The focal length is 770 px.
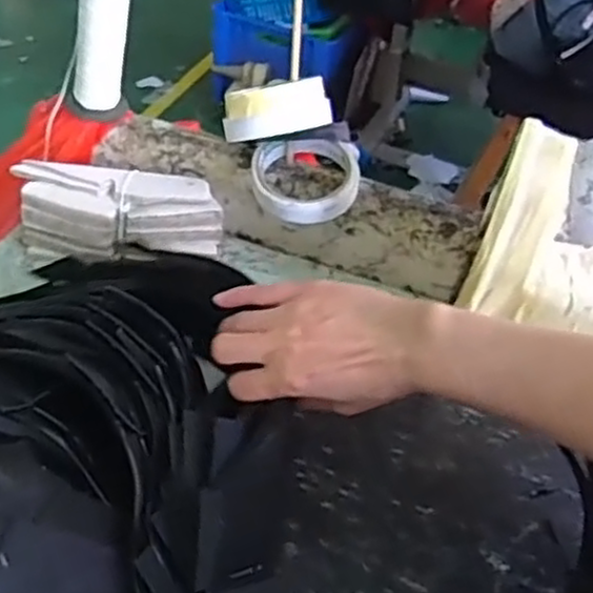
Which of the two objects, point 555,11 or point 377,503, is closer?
point 377,503

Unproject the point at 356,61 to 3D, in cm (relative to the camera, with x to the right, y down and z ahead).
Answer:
(20.7, -80.6, 262.3)

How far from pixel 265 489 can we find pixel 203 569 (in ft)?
0.311

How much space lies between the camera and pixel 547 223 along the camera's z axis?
0.531 m

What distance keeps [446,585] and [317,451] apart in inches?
4.69

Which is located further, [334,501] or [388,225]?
[388,225]

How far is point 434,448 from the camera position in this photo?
56.4 cm

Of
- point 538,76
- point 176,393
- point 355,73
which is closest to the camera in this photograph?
point 176,393

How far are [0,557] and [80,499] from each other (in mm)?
60

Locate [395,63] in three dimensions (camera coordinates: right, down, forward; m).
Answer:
(0.355, -0.833, 2.741)

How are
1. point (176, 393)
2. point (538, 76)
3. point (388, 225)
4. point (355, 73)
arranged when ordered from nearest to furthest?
point (176, 393) < point (388, 225) < point (538, 76) < point (355, 73)

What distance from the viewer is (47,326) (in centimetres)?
51.9

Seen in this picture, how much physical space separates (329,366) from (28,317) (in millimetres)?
217

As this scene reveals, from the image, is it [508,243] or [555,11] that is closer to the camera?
[508,243]

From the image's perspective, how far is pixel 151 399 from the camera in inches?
19.24

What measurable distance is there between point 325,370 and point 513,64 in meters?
1.486

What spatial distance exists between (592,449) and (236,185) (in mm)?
438

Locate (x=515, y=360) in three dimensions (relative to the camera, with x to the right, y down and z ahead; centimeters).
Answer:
(11.0, 3.2, 39.4)

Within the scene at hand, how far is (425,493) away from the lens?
53.7cm

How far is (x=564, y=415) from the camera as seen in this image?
38.5 centimetres

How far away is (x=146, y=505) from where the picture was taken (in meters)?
0.448

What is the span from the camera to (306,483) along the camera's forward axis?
0.531 meters

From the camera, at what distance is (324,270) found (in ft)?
2.405
